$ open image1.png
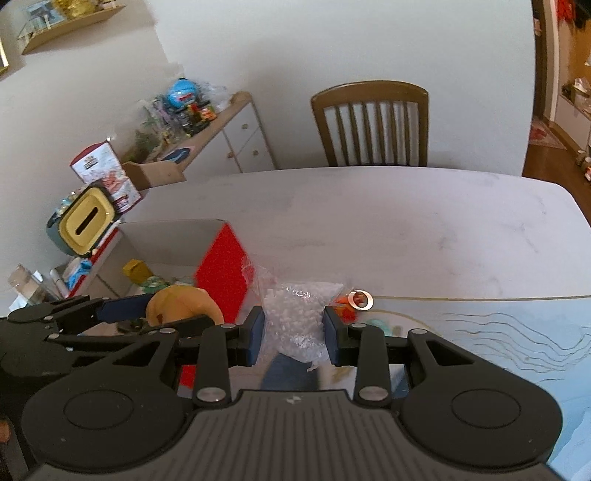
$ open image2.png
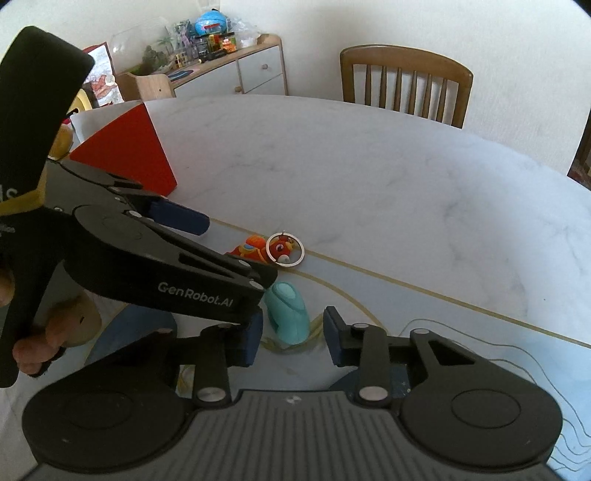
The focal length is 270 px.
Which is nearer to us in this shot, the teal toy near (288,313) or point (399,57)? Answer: The teal toy near (288,313).
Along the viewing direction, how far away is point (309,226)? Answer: Around 8.9 inches.
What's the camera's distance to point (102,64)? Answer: Around 18.7 inches.
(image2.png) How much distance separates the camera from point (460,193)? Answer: Around 9.2 inches.
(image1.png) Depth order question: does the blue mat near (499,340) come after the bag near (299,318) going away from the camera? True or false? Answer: True.
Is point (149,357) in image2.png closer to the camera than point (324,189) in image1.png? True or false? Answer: True.
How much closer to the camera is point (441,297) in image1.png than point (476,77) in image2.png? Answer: 13.8 inches.
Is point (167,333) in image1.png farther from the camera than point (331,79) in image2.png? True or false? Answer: False.
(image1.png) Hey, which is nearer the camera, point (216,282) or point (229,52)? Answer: Point (216,282).
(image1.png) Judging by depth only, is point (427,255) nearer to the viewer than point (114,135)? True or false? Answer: True.
